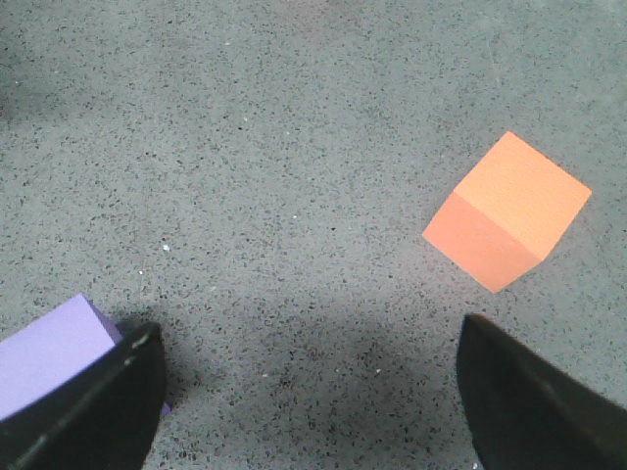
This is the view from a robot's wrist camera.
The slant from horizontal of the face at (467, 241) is 90°.
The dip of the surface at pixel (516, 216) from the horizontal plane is 1°.
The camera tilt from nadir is 25°.
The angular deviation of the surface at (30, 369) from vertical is 89°.
